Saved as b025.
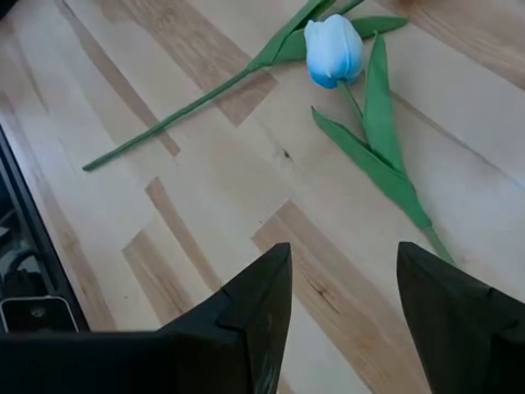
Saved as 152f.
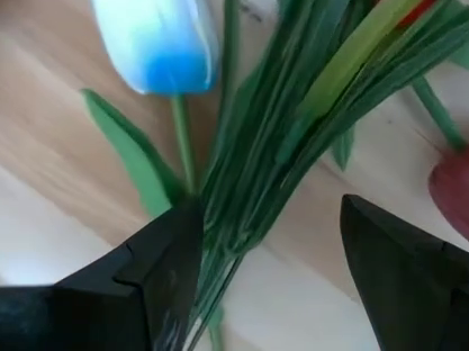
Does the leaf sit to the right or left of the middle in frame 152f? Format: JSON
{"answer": "left"}
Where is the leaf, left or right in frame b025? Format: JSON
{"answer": "right"}
